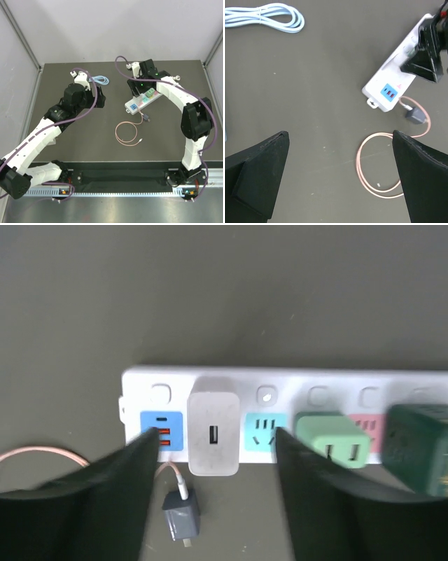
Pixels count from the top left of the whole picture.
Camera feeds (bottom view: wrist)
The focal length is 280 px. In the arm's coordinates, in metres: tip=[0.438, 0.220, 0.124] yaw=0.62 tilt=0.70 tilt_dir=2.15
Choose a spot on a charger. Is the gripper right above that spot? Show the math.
Charger: pixel (214, 436)
Going straight down, the gripper lands at: (216, 424)
Offset right in the image ≈ -0.002 m
Offset up in the image ≈ -0.007 m
Image right, in the arm's axes = (cos(yaw), sin(yaw)) = (cos(0.62), sin(0.62)) = (0.814, 0.581)
Image up, in the arm's axes = (-sin(yaw), cos(yaw)) = (-0.581, 0.814)
Move = offset right × image right + offset up × image up = -0.002 × (0.814, 0.581) + (-0.007) × (-0.581, 0.814) = (0.002, -0.007) m
Goal = tip + move = (0.438, 0.220) + (0.002, -0.007) = (0.440, 0.213) m
Length of the move = √(0.002² + (-0.007)²) = 0.007 m
Lined up (within 0.02 m)? 0.007 < 0.02, so yes
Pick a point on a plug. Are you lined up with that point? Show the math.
Plug: pixel (214, 410)
Going straight down, the gripper lands at: (216, 424)
Offset right in the image ≈ -0.001 m
Offset up in the image ≈ 0.008 m
Image right, in the arm's axes = (cos(yaw), sin(yaw)) = (cos(0.62), sin(0.62)) = (0.814, 0.581)
Image up, in the arm's axes = (-sin(yaw), cos(yaw)) = (-0.581, 0.814)
Move = offset right × image right + offset up × image up = -0.001 × (0.814, 0.581) + 0.008 × (-0.581, 0.814) = (-0.005, 0.006) m
Goal = tip + move = (0.438, 0.220) + (-0.005, 0.006) = (0.433, 0.226) m
Length of the move = √((-0.005)² + 0.006²) = 0.008 m
Lined up (within 0.02 m)? 0.008 < 0.02, so yes
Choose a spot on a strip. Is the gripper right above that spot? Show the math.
Strip: pixel (315, 382)
Going straight down, the gripper lands at: (216, 424)
Offset right in the image ≈ 0.078 m
Offset up in the image ≈ 0.020 m
Image right, in the arm's axes = (cos(yaw), sin(yaw)) = (cos(0.62), sin(0.62)) = (0.814, 0.581)
Image up, in the arm's axes = (-sin(yaw), cos(yaw)) = (-0.581, 0.814)
Move = offset right × image right + offset up × image up = 0.078 × (0.814, 0.581) + 0.020 × (-0.581, 0.814) = (0.052, 0.062) m
Goal = tip + move = (0.438, 0.220) + (0.052, 0.062) = (0.490, 0.282) m
Length of the move = √(0.052² + 0.062²) = 0.081 m
Lined up (within 0.02 m)? 0.081 ≥ 0.02, so no
